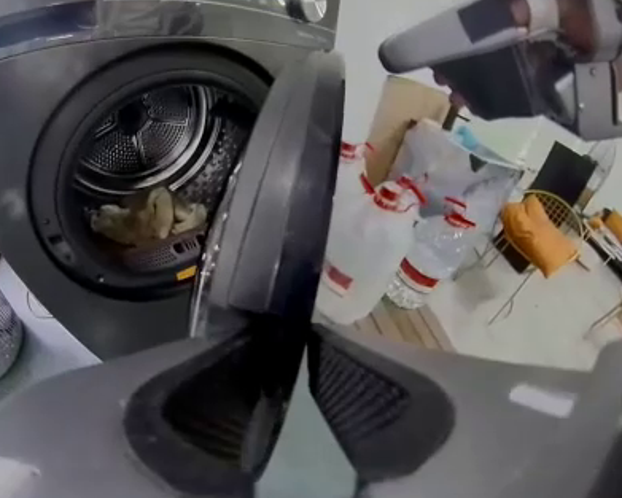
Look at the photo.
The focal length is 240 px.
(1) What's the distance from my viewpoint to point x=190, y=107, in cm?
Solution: around 62 centimeters
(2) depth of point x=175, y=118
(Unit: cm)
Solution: around 61 centimeters
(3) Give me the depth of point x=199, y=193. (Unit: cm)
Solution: around 75 centimeters
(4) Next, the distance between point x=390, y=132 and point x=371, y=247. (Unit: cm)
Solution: around 90 centimeters
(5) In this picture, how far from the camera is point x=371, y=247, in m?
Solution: around 0.69 meters
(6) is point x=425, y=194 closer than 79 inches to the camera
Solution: yes
